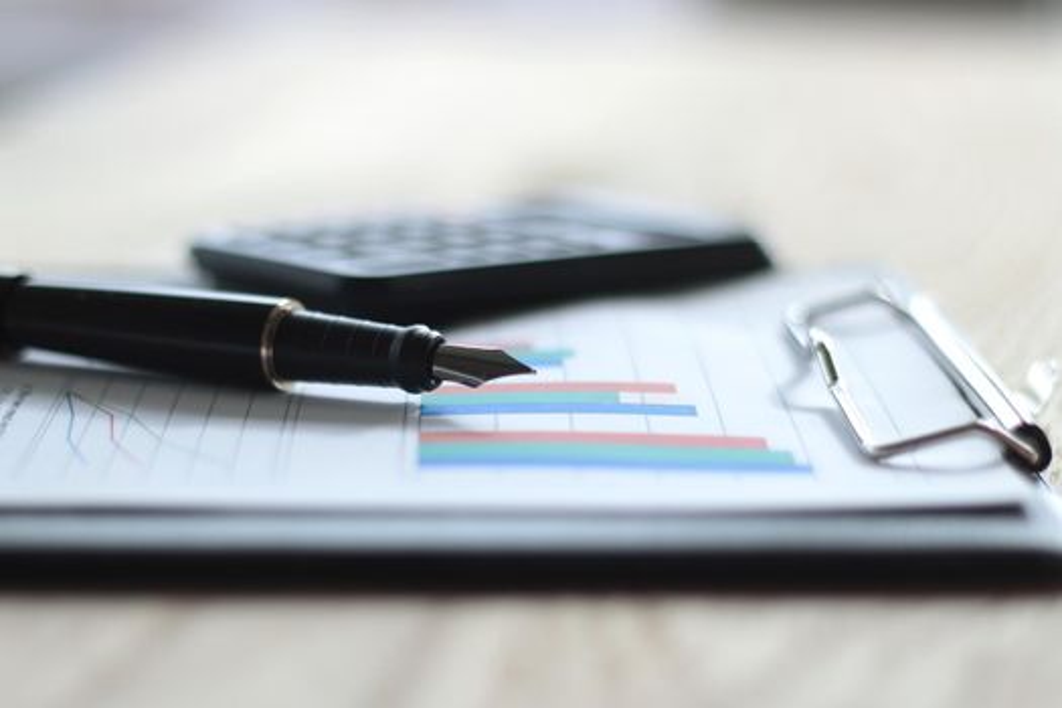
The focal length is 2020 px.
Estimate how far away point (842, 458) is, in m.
0.31
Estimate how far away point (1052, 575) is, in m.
0.29
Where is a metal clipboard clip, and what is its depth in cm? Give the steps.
Position in the image: (951, 361)
Endpoints: (787, 310), (1048, 439)
Span in pixels = √((1048 − 787)² + (439 − 310)²) = 291 px
Real span ≈ 4.9 cm
Distance = focal length × real span ÷ span in pixels = 2020 × 4.9 ÷ 291 = 34.0 cm
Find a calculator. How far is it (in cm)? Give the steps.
Position in the image: (480, 257)
Endpoints: (201, 266), (763, 249)
Span in pixels = √((763 − 201)² + (266 − 249)²) = 562 px
Real span ≈ 11.4 cm
Distance = focal length × real span ÷ span in pixels = 2020 × 11.4 ÷ 562 = 41.0 cm
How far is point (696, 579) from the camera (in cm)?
28.8
